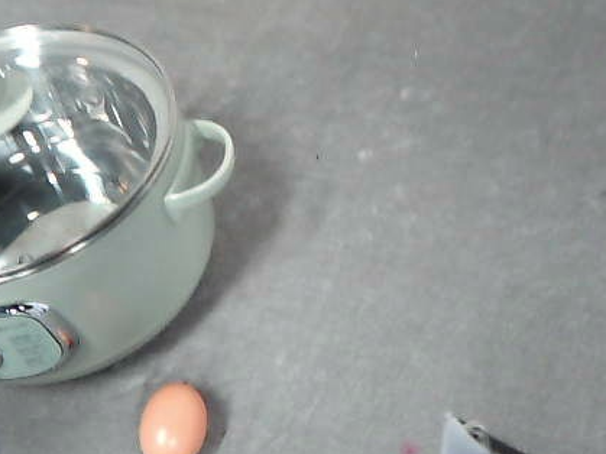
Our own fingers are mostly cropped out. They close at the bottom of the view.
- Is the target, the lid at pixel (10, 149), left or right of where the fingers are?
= left
